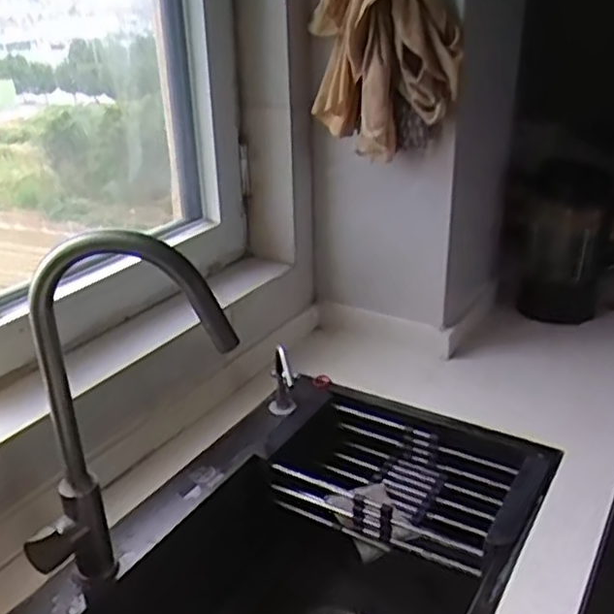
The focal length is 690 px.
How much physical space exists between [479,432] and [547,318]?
0.383 metres

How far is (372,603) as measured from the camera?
133.1 centimetres

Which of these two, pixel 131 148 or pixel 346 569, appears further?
pixel 346 569

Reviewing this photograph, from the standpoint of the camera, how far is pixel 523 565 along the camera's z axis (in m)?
0.831

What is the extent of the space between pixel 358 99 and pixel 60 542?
2.444ft

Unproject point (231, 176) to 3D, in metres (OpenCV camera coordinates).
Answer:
(-0.137, -0.237, 1.257)

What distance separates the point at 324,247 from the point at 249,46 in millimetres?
384

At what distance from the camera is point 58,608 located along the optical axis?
0.787 metres

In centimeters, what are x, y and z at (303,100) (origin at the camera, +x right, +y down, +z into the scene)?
(-0.7, -35.0, 117.7)

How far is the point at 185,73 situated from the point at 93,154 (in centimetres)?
21.3

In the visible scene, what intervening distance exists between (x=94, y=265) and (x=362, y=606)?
0.970 metres

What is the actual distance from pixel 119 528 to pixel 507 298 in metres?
0.889

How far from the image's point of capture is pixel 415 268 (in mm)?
1236

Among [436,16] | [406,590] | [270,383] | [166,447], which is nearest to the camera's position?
[436,16]

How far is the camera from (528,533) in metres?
0.912

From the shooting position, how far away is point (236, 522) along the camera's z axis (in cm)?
134.1

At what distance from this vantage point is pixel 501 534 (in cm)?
89.2

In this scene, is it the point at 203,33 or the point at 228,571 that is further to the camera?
the point at 228,571

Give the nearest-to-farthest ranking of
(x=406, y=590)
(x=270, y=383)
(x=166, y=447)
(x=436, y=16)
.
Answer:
(x=436, y=16) → (x=166, y=447) → (x=270, y=383) → (x=406, y=590)

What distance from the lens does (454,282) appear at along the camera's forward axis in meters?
1.258

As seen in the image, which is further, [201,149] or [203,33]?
[201,149]

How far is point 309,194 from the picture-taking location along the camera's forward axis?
1.278m

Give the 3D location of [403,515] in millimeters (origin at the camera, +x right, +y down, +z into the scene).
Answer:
(148, 318, 1059)
